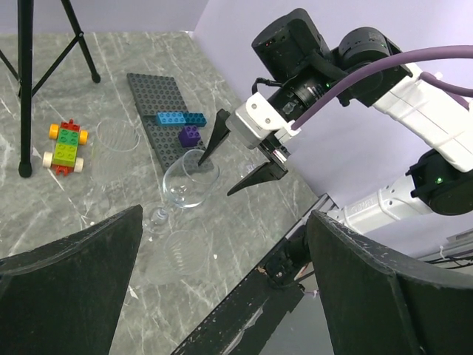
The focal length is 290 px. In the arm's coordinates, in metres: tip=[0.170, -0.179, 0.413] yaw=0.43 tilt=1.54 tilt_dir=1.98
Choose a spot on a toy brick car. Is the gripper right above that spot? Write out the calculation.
Toy brick car: at (64, 162)
Where the gripper would land: (88, 330)
Offset right in the image ≈ -0.118 m
Offset up in the image ≈ 0.239 m
Image right, in the arm's axes = (cos(yaw), sin(yaw)) = (cos(0.43), sin(0.43)) = (0.909, 0.417)
Image up, in the arm's axes = (-sin(yaw), cos(yaw)) = (-0.417, 0.909)
Move = offset right × image right + offset up × image up = -0.118 × (0.909, 0.417) + 0.239 × (-0.417, 0.909) = (-0.207, 0.168) m
Target = tip + move = (0.170, -0.179) + (-0.207, 0.168) = (-0.037, -0.011) m
Length of the move = √((-0.207)² + 0.168²) = 0.267 m
Lined up (within 0.02 m)? 0.267 ≥ 0.02, so no
